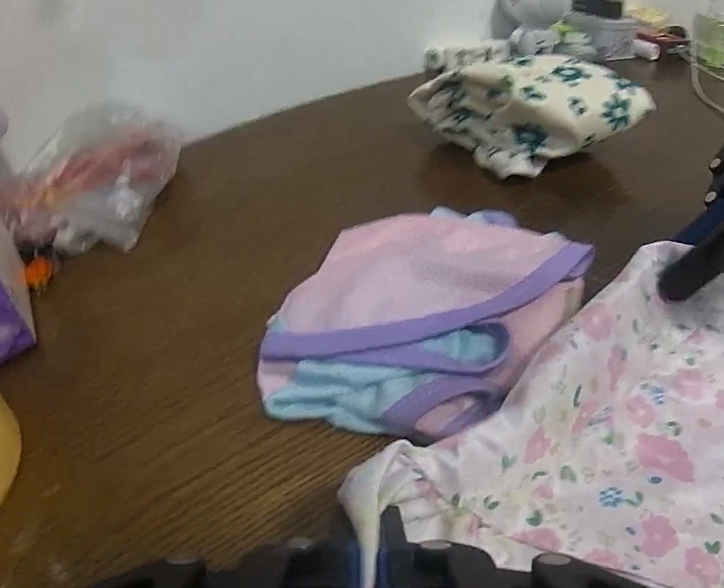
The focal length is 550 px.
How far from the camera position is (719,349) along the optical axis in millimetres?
235

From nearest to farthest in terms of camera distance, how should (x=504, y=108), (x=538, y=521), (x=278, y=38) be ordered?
1. (x=538, y=521)
2. (x=504, y=108)
3. (x=278, y=38)

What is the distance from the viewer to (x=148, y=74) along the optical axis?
1.560 ft

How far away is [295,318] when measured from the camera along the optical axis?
24.9cm

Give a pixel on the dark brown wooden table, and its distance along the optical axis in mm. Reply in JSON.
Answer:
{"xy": [159, 388], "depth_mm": 258}

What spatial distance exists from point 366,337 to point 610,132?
0.285 m

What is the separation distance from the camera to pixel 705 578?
0.155 m

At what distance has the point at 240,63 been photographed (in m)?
0.524

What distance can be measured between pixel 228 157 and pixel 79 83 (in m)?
0.168

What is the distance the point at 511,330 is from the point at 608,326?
43 millimetres

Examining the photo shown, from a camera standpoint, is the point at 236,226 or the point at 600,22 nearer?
the point at 236,226

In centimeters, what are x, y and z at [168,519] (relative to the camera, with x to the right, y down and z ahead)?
(-7.9, 8.9, 20.0)

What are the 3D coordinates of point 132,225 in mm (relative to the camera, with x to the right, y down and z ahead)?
(-164, -54, 373)

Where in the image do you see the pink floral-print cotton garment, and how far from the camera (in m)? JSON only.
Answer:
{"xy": [699, 447], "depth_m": 0.200}

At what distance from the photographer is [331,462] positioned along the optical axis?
21.7 centimetres

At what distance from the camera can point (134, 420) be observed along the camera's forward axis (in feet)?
0.797

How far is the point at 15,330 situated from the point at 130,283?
3.22 inches

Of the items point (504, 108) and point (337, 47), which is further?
point (337, 47)

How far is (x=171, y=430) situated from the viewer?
237 millimetres
